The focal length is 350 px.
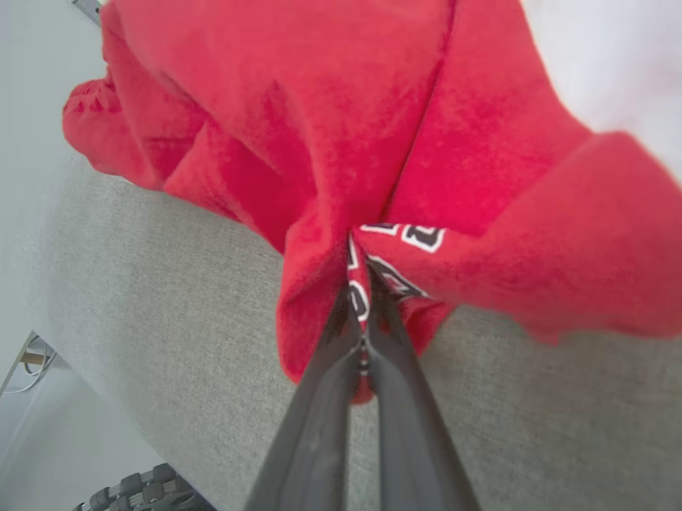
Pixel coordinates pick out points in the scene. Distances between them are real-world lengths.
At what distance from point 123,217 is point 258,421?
0.513 feet

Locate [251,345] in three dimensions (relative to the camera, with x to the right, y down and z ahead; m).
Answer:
(-0.034, 0.034, 0.136)

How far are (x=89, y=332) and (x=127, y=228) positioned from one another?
2.66 inches

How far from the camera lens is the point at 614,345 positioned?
0.07 meters

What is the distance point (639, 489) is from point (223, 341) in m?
0.14

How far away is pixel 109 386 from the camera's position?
194 mm

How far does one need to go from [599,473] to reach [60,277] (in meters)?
0.32

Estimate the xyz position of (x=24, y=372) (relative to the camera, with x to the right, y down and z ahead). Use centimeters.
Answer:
(-74.0, 27.4, 85.5)

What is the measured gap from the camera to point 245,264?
144 millimetres

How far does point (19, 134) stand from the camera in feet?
2.53

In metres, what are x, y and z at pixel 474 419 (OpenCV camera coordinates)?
(0.032, 0.040, 0.081)

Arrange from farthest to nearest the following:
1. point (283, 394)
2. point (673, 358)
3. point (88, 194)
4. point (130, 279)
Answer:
point (88, 194) → point (130, 279) → point (283, 394) → point (673, 358)

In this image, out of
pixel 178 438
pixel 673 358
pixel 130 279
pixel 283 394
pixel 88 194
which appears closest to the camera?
pixel 673 358

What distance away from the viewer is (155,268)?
0.18m

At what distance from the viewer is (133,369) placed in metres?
0.18

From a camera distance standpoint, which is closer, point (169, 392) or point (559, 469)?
point (559, 469)

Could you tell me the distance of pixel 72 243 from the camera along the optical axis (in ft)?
0.85

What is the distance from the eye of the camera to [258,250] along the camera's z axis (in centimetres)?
14.2

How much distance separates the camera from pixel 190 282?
16.4cm

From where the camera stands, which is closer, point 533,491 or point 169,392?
point 533,491

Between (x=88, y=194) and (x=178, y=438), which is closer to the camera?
(x=178, y=438)

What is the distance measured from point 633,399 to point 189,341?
15.7 centimetres
